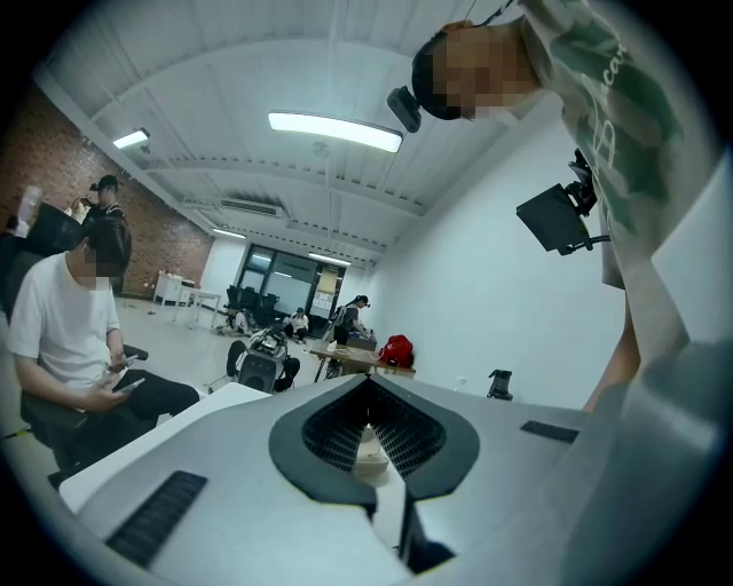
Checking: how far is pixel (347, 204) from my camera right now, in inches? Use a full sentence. The distance between the lens and pixel (347, 204) is 112.0in.
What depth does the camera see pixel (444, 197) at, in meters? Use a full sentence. Looking through the camera, pixel (444, 197) is about 1.902m away.
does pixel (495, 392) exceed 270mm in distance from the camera yes
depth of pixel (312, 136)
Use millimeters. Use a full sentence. In this image, the depth of pixel (312, 136) is roughly 1594mm.
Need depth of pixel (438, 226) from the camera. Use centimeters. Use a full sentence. Relative to the camera, pixel (438, 226) sits at a depth of 191.7cm.
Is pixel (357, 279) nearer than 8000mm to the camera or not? yes
